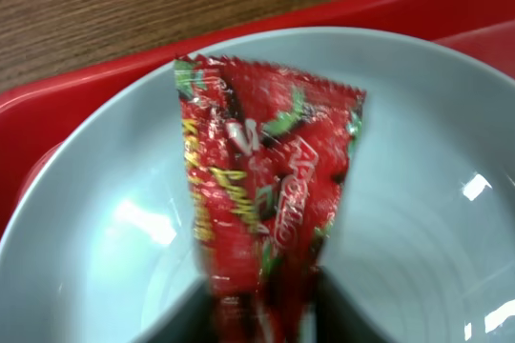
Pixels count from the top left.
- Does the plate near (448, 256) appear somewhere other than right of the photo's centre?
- No.
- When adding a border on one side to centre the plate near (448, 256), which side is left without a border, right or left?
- Left.
